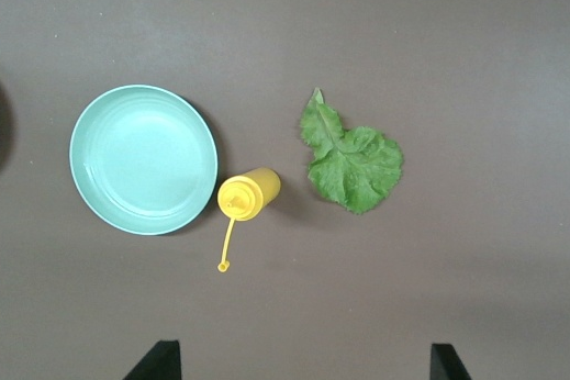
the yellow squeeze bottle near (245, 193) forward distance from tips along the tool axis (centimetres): 27
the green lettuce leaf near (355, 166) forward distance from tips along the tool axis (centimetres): 41
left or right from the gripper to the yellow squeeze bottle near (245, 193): left
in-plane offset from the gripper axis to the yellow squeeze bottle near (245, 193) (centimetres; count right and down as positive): -8, -3
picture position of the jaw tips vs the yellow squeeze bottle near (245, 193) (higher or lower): lower
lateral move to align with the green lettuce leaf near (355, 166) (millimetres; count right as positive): +38
